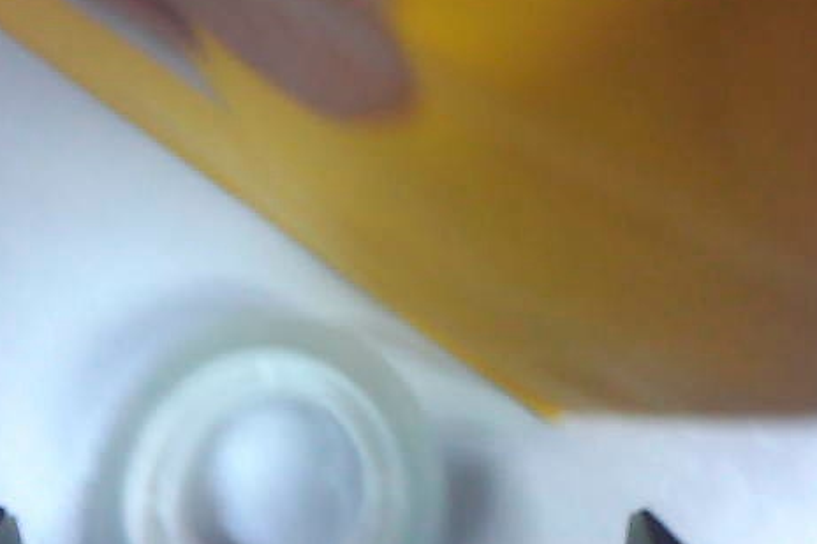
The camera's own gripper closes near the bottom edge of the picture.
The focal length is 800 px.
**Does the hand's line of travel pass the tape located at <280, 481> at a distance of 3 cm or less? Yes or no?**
yes

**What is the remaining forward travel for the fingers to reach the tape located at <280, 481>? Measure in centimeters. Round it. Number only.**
2

